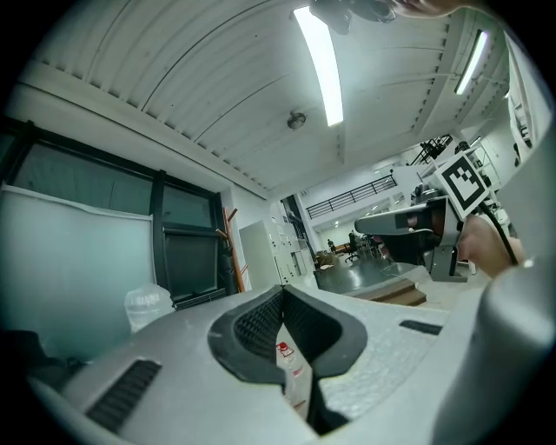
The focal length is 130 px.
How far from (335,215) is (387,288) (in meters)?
5.158

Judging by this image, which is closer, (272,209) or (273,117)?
(273,117)

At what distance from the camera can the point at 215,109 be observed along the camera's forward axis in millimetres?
1082

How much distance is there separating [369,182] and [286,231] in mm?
7124

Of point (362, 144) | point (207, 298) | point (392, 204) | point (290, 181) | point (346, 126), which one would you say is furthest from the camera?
point (392, 204)

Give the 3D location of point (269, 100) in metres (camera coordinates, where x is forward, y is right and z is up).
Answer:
(1.154, -0.102, 1.343)

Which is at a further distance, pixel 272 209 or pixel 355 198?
pixel 355 198

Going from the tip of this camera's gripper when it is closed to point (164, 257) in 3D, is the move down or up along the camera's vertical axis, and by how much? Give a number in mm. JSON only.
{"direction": "down", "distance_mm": 303}

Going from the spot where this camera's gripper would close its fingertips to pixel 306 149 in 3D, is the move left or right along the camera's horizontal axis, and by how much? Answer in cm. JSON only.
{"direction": "right", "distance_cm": 47.3}

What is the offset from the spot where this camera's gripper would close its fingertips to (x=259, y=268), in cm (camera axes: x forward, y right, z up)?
(147.1, -25.3, -54.1)

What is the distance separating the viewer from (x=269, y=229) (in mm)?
1713

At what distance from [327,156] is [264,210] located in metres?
1.758

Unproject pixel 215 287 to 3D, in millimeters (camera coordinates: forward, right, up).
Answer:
(1708, -944, -984)

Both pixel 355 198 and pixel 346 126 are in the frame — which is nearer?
pixel 346 126

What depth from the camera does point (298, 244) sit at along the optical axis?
257.5 cm

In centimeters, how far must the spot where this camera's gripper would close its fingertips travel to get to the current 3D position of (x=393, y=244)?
18.1

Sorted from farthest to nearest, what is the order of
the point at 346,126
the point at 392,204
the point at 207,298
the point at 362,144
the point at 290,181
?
the point at 392,204 > the point at 290,181 > the point at 362,144 > the point at 346,126 > the point at 207,298

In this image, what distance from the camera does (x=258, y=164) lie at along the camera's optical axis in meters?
2.189

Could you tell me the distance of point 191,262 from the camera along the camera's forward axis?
142.7 centimetres

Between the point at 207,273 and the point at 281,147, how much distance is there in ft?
7.226

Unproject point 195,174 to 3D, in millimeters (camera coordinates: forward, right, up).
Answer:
(1512, -1109, 618)

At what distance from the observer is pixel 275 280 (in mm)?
1463

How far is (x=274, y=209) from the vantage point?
11.221ft

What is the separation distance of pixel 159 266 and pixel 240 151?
1775 mm

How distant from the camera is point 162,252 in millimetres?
997

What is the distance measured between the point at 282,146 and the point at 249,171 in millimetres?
763

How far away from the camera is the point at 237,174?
216.4cm
